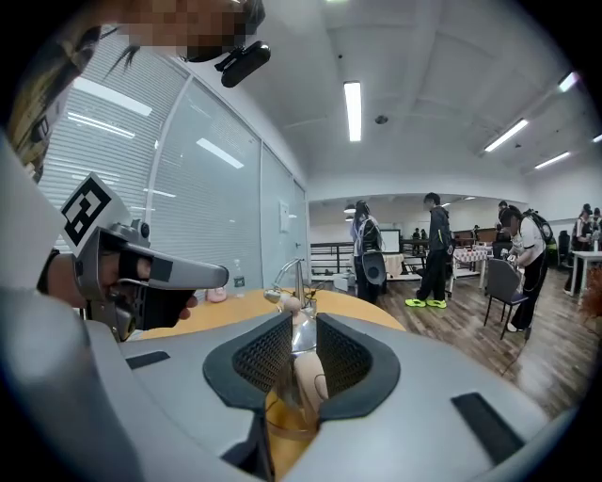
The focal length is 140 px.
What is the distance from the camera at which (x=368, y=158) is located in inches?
129.00

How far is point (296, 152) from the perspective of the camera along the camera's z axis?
2921mm

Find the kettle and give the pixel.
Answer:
[302,338]

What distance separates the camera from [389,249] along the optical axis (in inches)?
93.60

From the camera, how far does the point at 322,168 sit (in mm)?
3631

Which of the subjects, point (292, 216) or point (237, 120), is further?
point (292, 216)

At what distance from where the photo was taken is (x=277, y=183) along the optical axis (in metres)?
2.008

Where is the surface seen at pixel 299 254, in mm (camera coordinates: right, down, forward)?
(-47, 259, 2917)

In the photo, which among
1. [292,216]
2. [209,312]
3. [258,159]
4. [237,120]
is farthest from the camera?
[292,216]

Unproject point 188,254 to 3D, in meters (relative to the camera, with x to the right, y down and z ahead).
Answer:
(-0.727, 0.080, 0.771)

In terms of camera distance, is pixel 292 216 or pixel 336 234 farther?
pixel 336 234

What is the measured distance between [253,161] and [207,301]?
4.851 ft

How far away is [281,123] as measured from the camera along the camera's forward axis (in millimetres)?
2175

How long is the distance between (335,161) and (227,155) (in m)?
3.238

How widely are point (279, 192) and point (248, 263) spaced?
1240 mm

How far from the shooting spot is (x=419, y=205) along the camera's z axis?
16.242 feet

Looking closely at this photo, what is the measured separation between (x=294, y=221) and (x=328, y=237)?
3.511 metres

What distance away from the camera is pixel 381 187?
3.227 m
